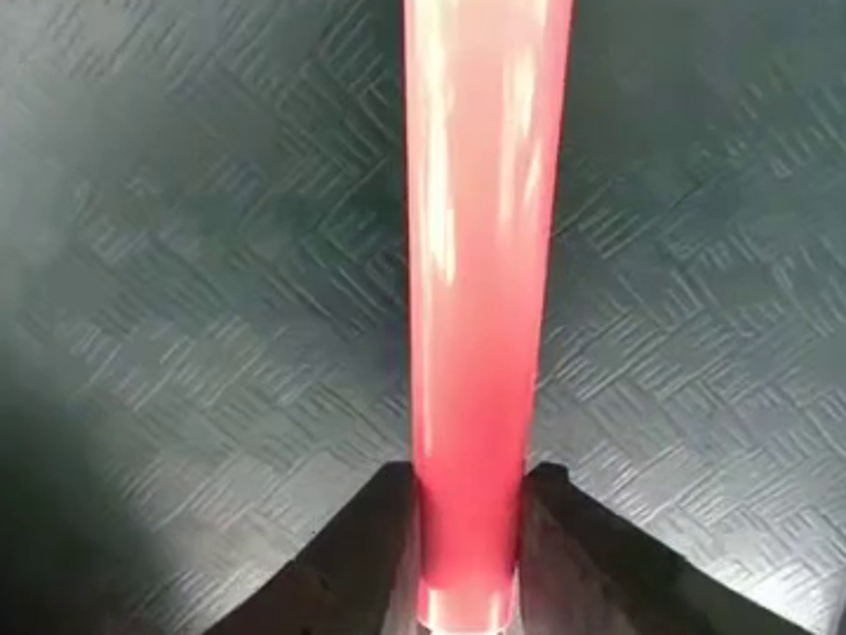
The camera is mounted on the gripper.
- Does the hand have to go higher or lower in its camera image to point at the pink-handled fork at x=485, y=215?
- Up.
